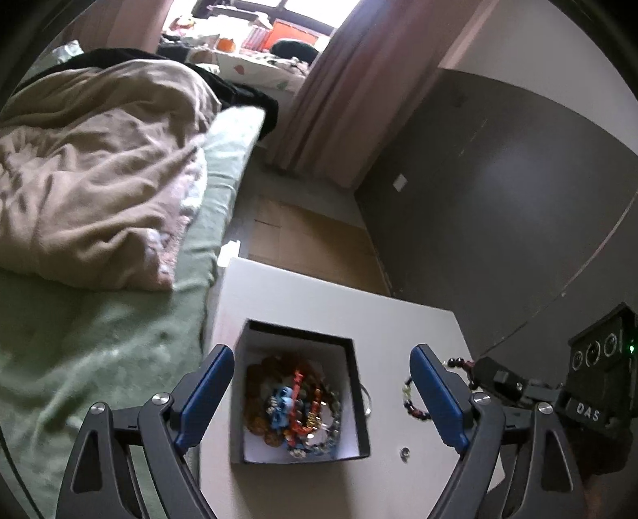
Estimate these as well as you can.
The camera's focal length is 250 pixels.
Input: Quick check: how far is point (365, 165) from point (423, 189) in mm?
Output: 580 millimetres
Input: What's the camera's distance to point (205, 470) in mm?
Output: 129 millimetres
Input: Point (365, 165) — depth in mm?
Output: 1587 millimetres
